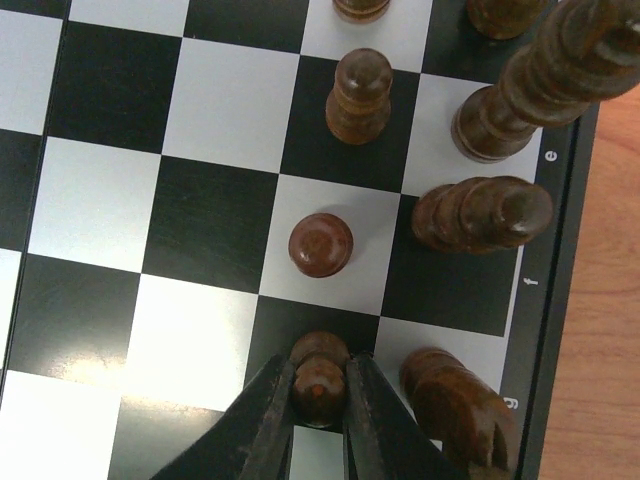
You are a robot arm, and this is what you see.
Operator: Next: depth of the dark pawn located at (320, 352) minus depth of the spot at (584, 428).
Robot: -24 millimetres
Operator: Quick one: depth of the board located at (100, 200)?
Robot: 103 millimetres
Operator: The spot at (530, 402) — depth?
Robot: 99 millimetres
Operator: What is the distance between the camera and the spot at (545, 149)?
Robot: 99 millimetres
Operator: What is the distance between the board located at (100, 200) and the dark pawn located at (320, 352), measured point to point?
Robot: 70 millimetres
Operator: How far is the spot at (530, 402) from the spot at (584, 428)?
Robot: 32 millimetres
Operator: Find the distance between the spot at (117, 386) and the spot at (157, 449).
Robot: 20 millimetres
